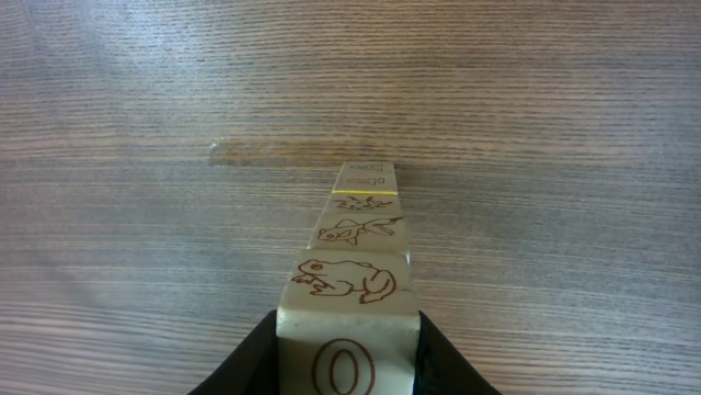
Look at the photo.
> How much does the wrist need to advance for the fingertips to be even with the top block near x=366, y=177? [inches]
3.8
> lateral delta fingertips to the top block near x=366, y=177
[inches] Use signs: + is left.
-0.4
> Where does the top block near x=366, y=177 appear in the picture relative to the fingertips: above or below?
above
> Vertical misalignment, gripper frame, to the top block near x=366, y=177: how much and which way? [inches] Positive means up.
+0.2
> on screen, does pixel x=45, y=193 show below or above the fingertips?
above
